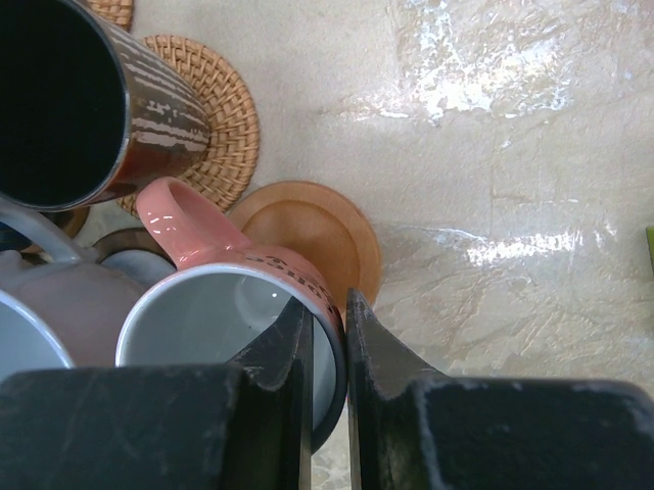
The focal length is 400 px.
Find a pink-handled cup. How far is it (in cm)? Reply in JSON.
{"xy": [220, 316], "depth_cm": 16.0}
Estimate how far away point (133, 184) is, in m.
0.14
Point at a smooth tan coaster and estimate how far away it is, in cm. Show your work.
Pixel: (307, 230)
Edges: (263, 188), (380, 287)
Apparent size = sqrt((380 - 263)^2 + (287 - 188)^2) = 153 px
Actual size: about 7.9 cm
Depth = focal length * actual size / apparent size = 400 * 7.9 / 153 = 20.7 cm
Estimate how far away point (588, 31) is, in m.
0.17
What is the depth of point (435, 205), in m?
0.20
